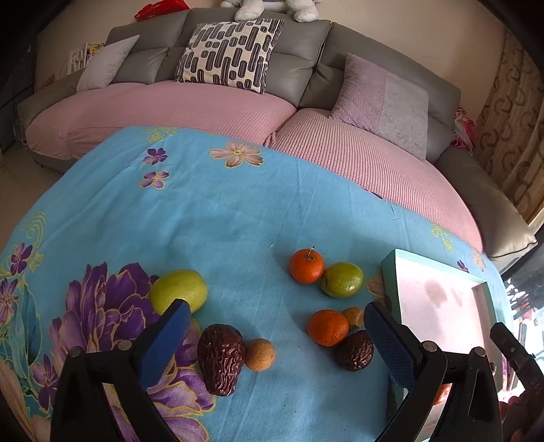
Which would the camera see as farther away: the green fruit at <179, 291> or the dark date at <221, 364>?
green fruit
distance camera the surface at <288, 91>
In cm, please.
71.2
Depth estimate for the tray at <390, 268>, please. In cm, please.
21.4
